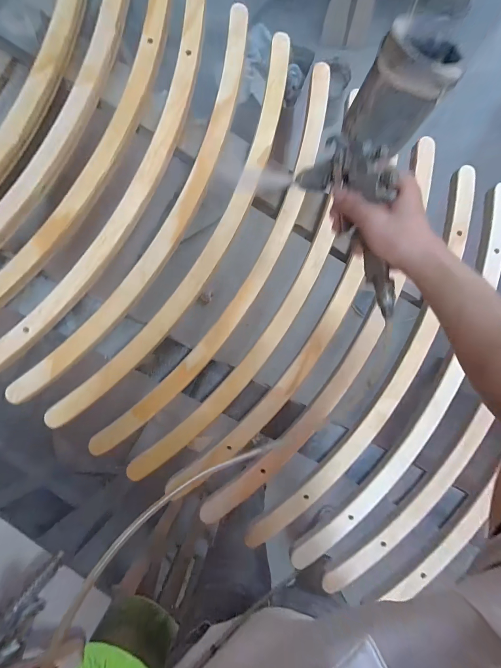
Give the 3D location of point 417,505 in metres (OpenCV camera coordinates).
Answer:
(0.339, 0.348, 0.578)

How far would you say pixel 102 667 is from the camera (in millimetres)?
554

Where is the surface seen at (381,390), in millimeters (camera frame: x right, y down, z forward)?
(268, 115, 581)

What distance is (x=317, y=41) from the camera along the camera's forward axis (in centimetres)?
142.6

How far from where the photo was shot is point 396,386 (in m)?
0.58

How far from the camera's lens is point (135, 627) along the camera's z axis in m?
0.62

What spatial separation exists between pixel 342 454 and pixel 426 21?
198.0 centimetres

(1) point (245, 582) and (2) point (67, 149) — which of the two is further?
(1) point (245, 582)

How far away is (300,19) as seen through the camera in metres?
1.38

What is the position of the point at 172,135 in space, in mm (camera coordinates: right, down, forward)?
(-156, -396, 566)

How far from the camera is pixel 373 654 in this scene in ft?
0.51

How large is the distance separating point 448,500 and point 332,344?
0.40 meters

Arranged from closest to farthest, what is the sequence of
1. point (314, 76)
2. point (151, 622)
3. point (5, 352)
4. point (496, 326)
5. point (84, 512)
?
point (496, 326)
point (5, 352)
point (314, 76)
point (151, 622)
point (84, 512)

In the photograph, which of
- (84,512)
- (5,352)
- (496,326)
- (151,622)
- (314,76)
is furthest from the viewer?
(84,512)

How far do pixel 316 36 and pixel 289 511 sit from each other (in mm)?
2035

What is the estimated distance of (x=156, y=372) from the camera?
57.8 centimetres

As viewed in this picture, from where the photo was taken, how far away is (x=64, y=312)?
0.55m

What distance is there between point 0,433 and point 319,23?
2223mm

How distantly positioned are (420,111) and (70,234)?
0.59 metres

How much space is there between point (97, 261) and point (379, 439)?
66.1 centimetres

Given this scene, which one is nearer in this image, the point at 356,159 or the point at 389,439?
the point at 356,159

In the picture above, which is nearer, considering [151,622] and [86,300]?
[86,300]

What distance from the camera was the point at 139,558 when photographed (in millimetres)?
774
